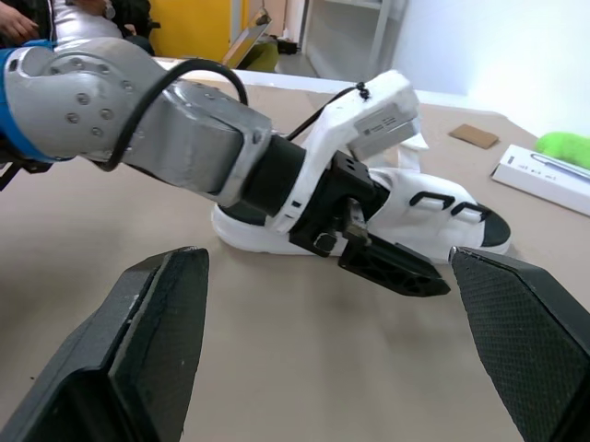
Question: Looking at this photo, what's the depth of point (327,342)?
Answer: about 22.9 cm

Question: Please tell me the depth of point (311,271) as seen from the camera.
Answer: about 27.7 cm

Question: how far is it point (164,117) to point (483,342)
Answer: about 17.0 cm

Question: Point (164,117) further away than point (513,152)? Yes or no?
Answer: no

